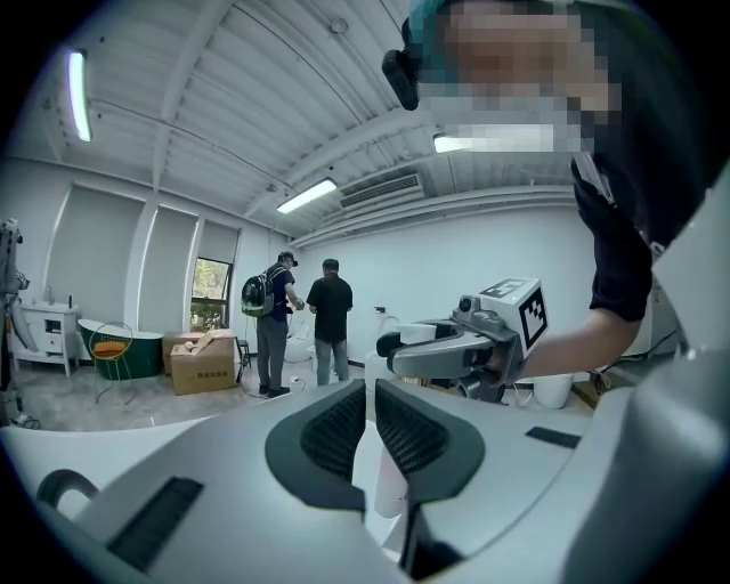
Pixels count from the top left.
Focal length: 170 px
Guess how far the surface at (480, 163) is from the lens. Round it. ~1.7 m
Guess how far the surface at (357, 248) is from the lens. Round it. ~3.4 m
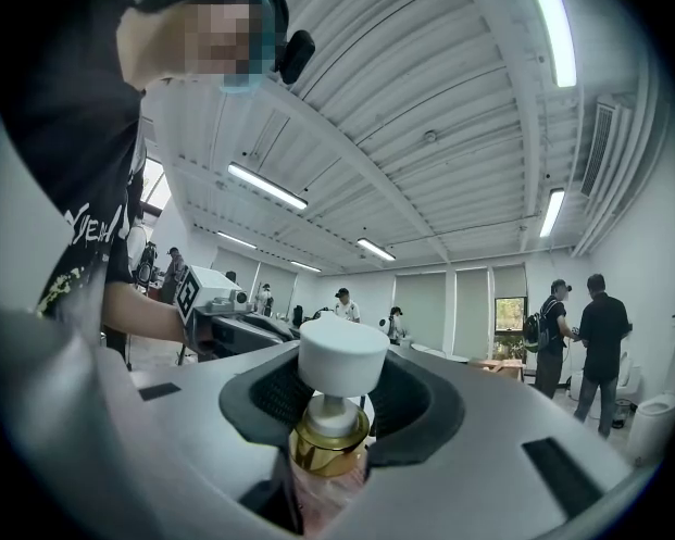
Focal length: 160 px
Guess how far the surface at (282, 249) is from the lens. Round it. ~5.2 m
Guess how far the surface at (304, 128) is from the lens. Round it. ~1.5 m
